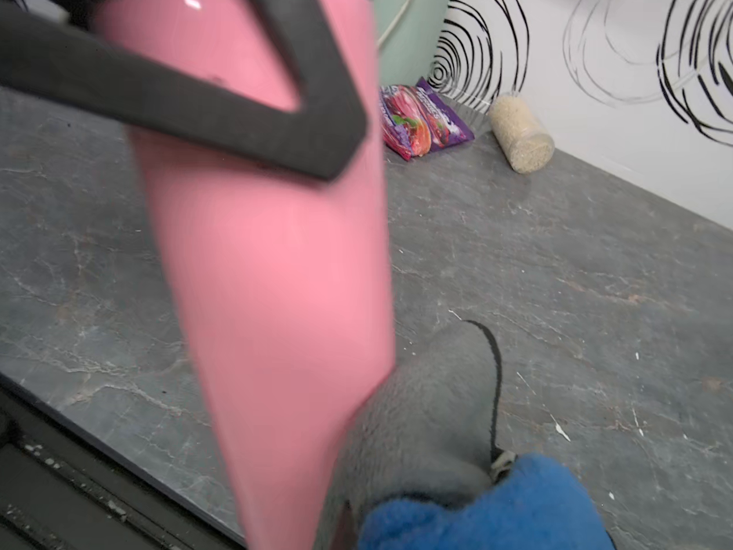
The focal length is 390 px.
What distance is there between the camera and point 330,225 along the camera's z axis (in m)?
0.090

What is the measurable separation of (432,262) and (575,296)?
17.6 cm

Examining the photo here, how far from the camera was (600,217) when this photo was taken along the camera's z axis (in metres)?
0.575

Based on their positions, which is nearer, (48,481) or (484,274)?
(48,481)

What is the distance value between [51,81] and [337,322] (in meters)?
0.065

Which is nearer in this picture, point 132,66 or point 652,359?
point 132,66

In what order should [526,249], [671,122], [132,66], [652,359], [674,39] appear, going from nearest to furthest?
[132,66]
[652,359]
[526,249]
[674,39]
[671,122]

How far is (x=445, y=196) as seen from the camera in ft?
1.718

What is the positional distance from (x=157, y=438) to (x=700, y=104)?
82.6 cm

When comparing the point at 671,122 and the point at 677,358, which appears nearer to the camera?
the point at 677,358

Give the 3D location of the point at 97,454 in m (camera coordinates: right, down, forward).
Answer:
(-0.178, 0.111, 0.255)

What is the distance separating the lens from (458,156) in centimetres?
59.9

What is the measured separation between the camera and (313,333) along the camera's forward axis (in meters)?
0.094

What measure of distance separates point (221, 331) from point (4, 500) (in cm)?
25.4

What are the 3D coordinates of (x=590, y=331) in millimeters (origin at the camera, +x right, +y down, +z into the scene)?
(247, 59, 421)

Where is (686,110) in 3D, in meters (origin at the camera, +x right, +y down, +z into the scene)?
(0.507, -0.241, 0.619)

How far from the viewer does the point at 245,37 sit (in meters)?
0.071

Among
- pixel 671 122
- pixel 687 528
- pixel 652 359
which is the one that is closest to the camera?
pixel 687 528

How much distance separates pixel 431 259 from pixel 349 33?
37.0 centimetres

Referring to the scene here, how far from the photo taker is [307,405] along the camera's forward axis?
0.323 feet

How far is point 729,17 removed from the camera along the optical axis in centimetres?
54.7

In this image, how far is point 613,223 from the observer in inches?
22.61

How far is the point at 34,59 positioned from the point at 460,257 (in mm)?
426
